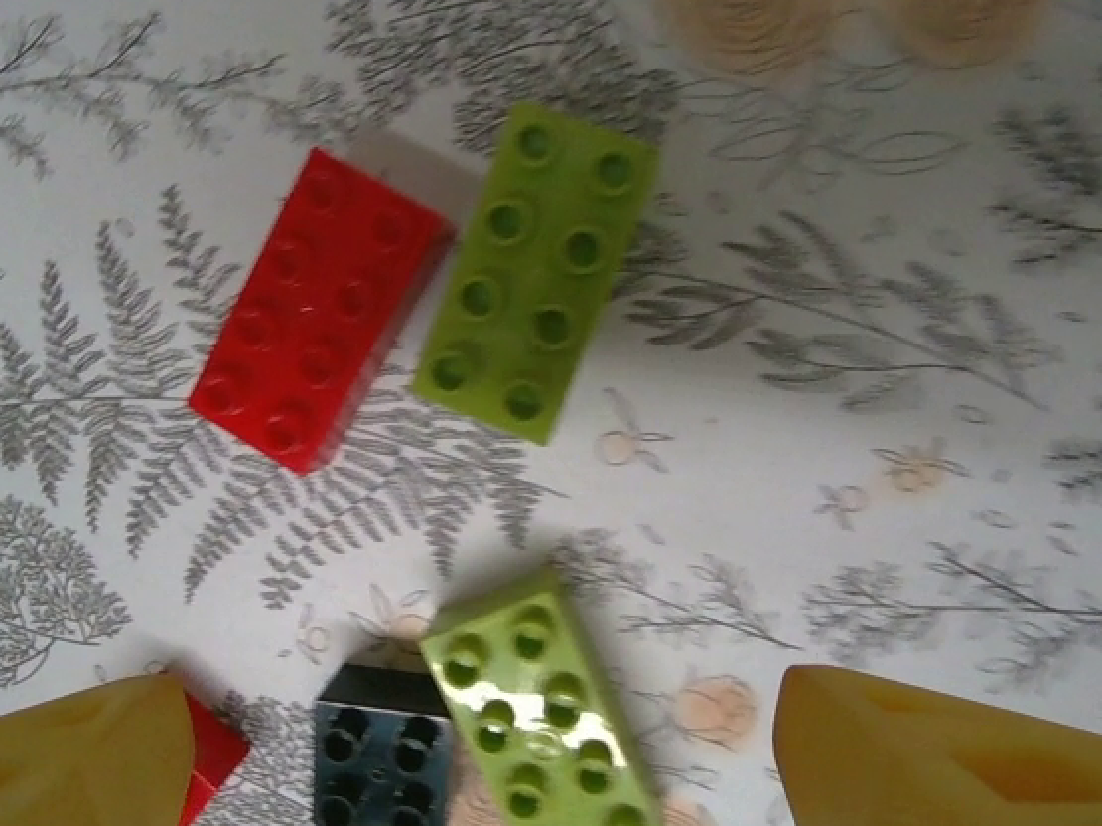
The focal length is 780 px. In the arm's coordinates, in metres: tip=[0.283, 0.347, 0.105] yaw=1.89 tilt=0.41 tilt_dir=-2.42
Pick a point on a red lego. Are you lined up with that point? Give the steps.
Red lego: pixel (352, 251)
Where the gripper would land: (543, 542)
Error right in the picture ≈ -0.037 m
Error up in the picture ≈ 0.066 m
Picture right, in the arm's axes = (cos(yaw), sin(yaw)) = (cos(1.89), sin(1.89)) = (-0.314, 0.949)
Picture up, in the arm's axes = (-sin(yaw), cos(yaw)) = (-0.949, -0.314)
Move = error right × picture right + error up × picture up = -0.037 × (-0.314, 0.949) + 0.066 × (-0.949, -0.314) = (-0.051, -0.056) m
New position = tip + move = (0.283, 0.347) + (-0.051, -0.056) = (0.232, 0.291) m
Length of the move = √((-0.051)² + (-0.056)²) = 0.076 m
Lined up (within 0.02 m)? 0.076 ≥ 0.02, so no
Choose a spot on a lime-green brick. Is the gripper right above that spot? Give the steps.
Lime-green brick: pixel (511, 658)
Where the gripper would land: (543, 542)
Error right in the picture ≈ -0.006 m
Error up in the picture ≈ -0.020 m
Picture right, in the arm's axes = (cos(yaw), sin(yaw)) = (cos(1.89), sin(1.89)) = (-0.314, 0.949)
Picture up, in the arm's axes = (-sin(yaw), cos(yaw)) = (-0.949, -0.314)
Move = error right × picture right + error up × picture up = -0.006 × (-0.314, 0.949) + (-0.020) × (-0.949, -0.314) = (0.021, 0.001) m
New position = tip + move = (0.283, 0.347) + (0.021, 0.001) = (0.304, 0.348) m
Length of the move = √(0.021² + 0.001²) = 0.021 m
Lined up (within 0.02 m)? 0.021 ≥ 0.02, so no
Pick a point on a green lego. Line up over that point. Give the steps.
Green lego: pixel (551, 235)
Where the gripper would land: (543, 542)
Error right in the picture ≈ 0.004 m
Error up in the picture ≈ 0.067 m
Picture right, in the arm's axes = (cos(yaw), sin(yaw)) = (cos(1.89), sin(1.89)) = (-0.314, 0.949)
Picture up, in the arm's axes = (-sin(yaw), cos(yaw)) = (-0.949, -0.314)
Move = error right × picture right + error up × picture up = 0.004 × (-0.314, 0.949) + 0.067 × (-0.949, -0.314) = (-0.065, -0.017) m
New position = tip + move = (0.283, 0.347) + (-0.065, -0.017) = (0.218, 0.330) m
Length of the move = √((-0.065)² + (-0.017)²) = 0.067 m
Already lined up (within 0.02 m)? 0.067 ≥ 0.02, so no
